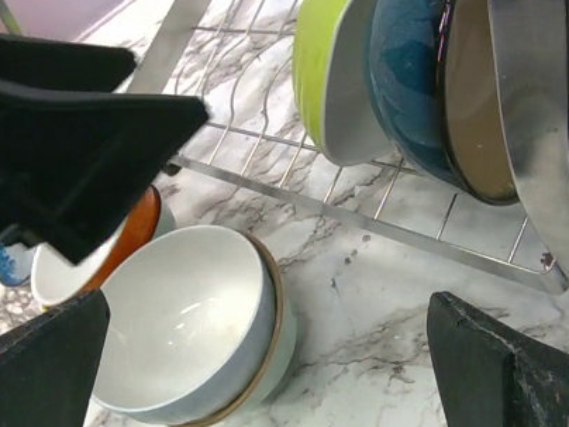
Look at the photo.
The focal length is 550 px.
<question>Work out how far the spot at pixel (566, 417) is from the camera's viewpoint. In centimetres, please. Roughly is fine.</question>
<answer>7 cm.</answer>
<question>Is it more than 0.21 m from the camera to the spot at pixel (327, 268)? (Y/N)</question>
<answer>Y.</answer>
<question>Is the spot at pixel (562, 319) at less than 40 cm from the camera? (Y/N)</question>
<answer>Y.</answer>
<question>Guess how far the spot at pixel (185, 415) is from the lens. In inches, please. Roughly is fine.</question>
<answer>11 in.</answer>
